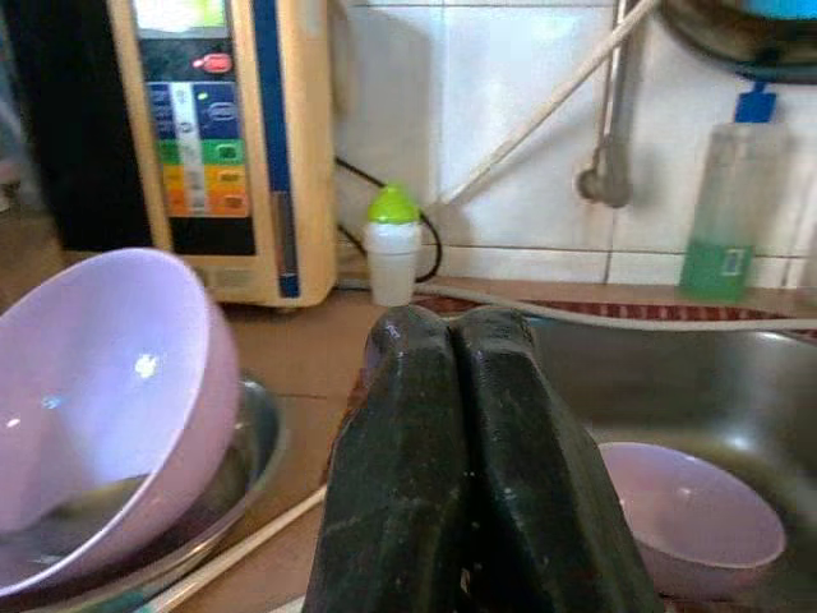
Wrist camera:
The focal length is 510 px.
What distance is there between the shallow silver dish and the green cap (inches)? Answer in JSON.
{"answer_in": 11.0}
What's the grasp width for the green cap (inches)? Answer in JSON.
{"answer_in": 1.6}
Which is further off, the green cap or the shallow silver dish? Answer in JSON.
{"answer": "green cap"}
